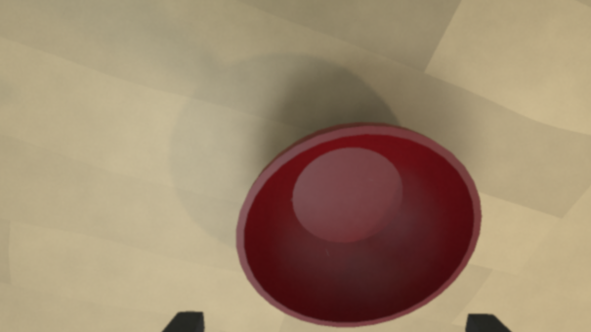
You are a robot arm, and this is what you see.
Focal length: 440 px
Operator: My fingers vs the bowl at pixel column 358, row 225: how far apart, left to right?
Robot: 17 mm right
Operator: Which vertical way does the arm shift, in its camera's picture, to aim straight at the surface at column 503, row 135?
Robot: Up
Operator: how far to the surface at column 161, row 311 from the fingertips
Robot: Roughly 145 mm
Operator: For alignment with the surface at column 503, row 135, would you move the gripper left or right?
Robot: Right
